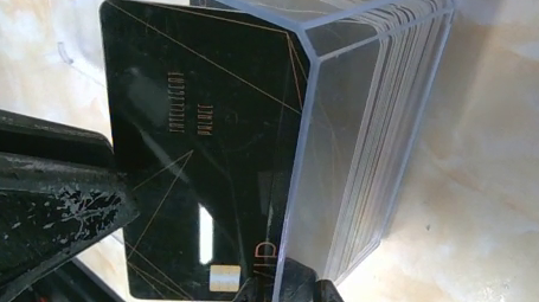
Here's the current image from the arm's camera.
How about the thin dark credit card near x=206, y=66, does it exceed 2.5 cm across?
yes
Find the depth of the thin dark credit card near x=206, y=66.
10.6 cm
